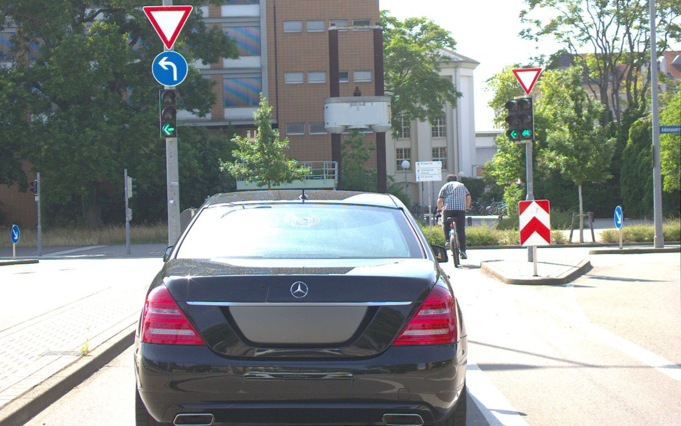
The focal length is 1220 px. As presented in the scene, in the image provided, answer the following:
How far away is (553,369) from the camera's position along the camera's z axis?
10.6 meters

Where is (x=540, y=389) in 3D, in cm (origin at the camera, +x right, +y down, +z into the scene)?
(159, 141, 955)

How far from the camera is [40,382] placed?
29.7ft

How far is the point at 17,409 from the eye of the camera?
793cm

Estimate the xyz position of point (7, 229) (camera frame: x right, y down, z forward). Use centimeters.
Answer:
(-1862, 116, 6834)

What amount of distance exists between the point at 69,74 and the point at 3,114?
4046 millimetres

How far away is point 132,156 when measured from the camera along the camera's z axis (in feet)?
195

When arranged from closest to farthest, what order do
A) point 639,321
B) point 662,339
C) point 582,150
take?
point 662,339 → point 639,321 → point 582,150

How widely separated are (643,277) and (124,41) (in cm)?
4235

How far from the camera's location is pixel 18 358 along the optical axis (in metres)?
10.4

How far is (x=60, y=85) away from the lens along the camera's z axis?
57749 millimetres

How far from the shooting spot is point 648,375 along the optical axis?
10295 mm

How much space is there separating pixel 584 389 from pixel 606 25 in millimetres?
70261

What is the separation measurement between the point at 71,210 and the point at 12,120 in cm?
1499

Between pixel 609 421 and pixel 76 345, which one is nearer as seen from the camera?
pixel 609 421

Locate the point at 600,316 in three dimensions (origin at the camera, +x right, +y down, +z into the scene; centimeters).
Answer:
(325, 132, 1506)

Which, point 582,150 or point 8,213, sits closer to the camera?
point 582,150

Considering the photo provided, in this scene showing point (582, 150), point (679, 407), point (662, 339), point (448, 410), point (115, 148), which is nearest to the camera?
point (448, 410)

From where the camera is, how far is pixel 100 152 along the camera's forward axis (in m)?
57.1

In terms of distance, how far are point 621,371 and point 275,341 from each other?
521 centimetres

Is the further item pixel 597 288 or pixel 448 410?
pixel 597 288

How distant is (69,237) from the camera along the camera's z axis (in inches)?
2300

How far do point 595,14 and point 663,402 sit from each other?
73.5 meters
